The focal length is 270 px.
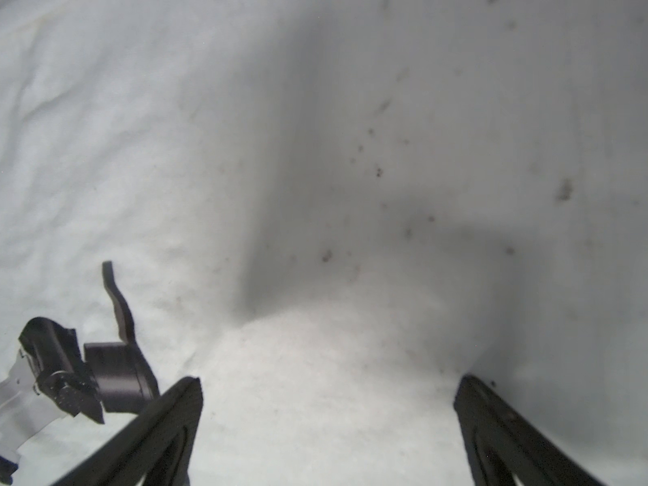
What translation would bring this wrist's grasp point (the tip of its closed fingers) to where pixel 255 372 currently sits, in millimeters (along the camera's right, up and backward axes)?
(-30, -3, -22)

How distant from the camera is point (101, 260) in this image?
130mm

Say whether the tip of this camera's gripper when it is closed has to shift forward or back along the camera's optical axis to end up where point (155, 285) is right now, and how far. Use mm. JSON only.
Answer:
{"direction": "forward", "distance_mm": 28}

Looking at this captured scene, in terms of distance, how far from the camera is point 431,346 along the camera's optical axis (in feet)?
0.305

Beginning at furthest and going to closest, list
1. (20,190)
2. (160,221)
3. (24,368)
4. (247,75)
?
(24,368)
(20,190)
(160,221)
(247,75)

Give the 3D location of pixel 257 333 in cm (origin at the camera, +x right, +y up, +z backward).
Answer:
(-2.7, -3.5, -11.3)

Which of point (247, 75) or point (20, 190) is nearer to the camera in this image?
point (247, 75)

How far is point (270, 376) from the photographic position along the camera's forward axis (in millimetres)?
115

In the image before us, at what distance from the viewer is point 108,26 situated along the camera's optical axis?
104 mm

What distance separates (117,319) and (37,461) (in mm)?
140

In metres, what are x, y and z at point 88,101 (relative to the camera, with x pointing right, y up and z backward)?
(-0.097, 0.055, -0.114)

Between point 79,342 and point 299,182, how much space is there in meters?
0.145

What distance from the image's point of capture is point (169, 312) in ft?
0.406

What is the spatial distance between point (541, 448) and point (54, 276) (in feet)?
0.672

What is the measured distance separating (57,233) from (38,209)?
15 mm

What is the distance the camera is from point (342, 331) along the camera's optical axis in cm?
10.2

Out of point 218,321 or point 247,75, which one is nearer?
point 247,75

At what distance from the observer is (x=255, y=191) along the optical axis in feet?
0.329

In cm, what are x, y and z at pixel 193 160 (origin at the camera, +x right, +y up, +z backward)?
(-5.0, 2.9, -10.5)

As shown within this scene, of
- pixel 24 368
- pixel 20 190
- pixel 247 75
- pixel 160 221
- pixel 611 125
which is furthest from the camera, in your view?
pixel 24 368

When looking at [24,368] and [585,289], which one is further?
[24,368]

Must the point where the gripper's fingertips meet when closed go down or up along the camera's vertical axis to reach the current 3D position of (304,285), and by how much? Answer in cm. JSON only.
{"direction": "up", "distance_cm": 3.4}

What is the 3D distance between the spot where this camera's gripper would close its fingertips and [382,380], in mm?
21

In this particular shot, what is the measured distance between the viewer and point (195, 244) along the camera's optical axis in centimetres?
11.3

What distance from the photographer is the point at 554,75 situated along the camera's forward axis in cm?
6.9

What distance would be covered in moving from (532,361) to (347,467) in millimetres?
81
